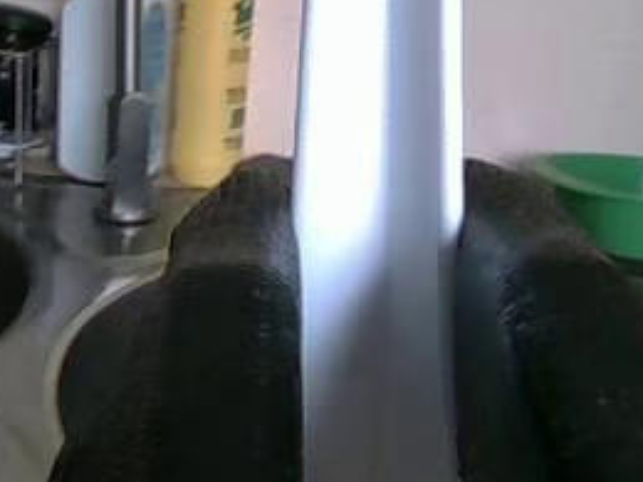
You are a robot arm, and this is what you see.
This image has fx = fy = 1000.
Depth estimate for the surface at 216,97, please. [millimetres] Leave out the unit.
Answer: 623
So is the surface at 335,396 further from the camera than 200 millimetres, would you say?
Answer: No.
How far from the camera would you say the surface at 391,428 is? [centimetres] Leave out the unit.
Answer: 9.1
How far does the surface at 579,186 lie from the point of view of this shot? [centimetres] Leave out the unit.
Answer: 57.9
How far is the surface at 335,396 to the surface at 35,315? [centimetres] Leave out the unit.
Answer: 38.7
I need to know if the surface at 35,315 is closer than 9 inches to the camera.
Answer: No.
